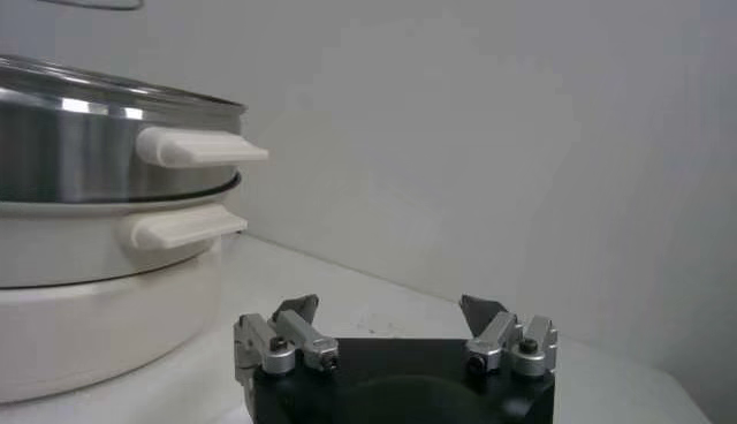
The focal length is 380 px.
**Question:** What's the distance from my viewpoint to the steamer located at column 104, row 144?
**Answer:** 23.1 centimeters

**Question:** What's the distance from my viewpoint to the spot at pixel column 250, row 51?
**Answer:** 60.1 centimeters

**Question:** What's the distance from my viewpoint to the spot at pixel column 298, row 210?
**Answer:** 61.7 centimeters

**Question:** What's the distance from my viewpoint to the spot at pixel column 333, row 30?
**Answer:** 55.4 centimeters

